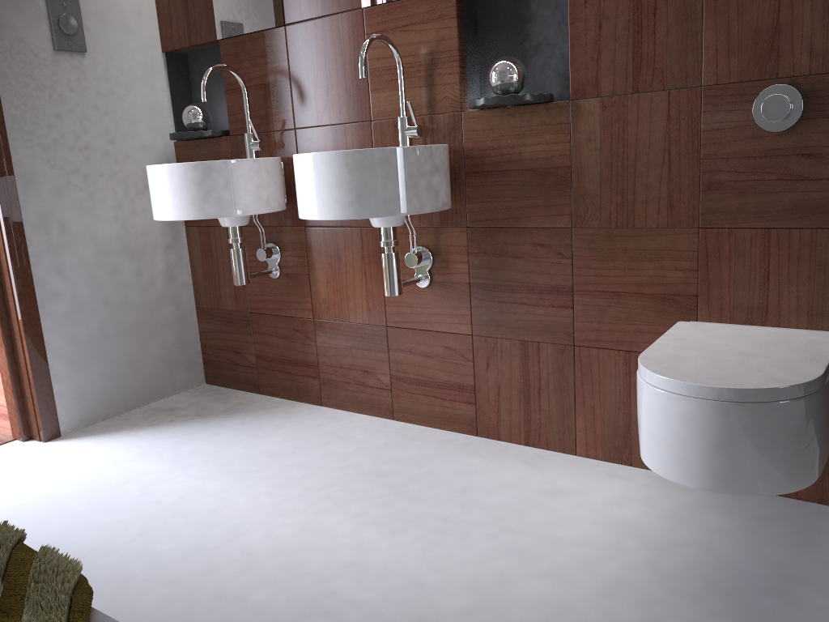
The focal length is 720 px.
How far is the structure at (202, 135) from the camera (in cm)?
260.2
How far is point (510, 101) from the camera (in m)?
1.88
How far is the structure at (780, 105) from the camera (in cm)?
152.0
